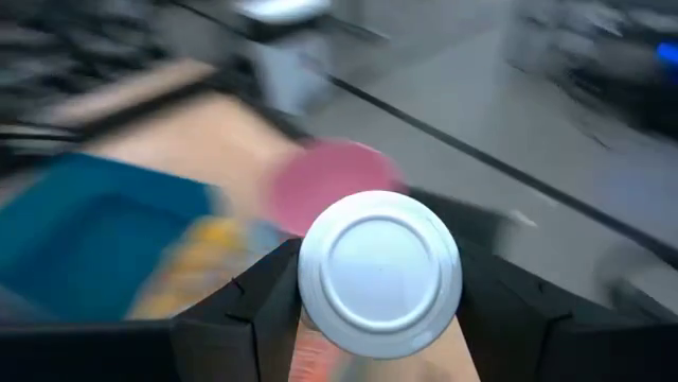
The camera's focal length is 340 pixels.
Q: So how far away from us is the point at [42, 244] in this picture, in metres? A rough figure will do.
A: 0.4
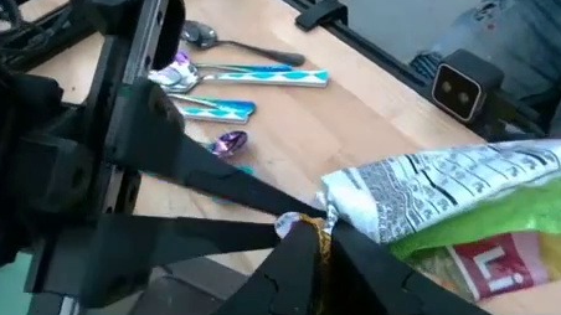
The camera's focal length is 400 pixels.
Q: So how far away from us is the point at [451, 263] in this picture, in metres? A rough figure will do.
A: 0.1
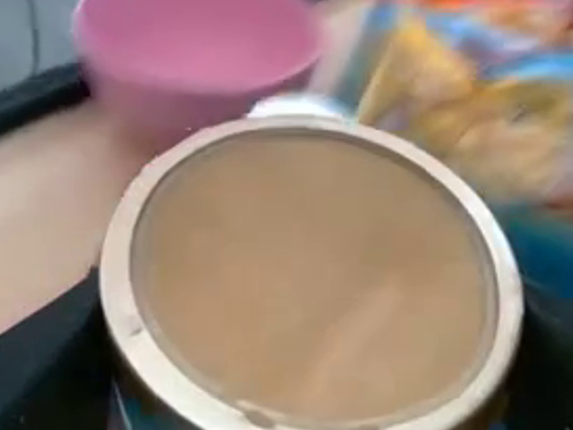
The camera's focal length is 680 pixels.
Q: So how far away from us is the point at [414, 223] in this picture, in metres? A rough figure will do.
A: 0.1
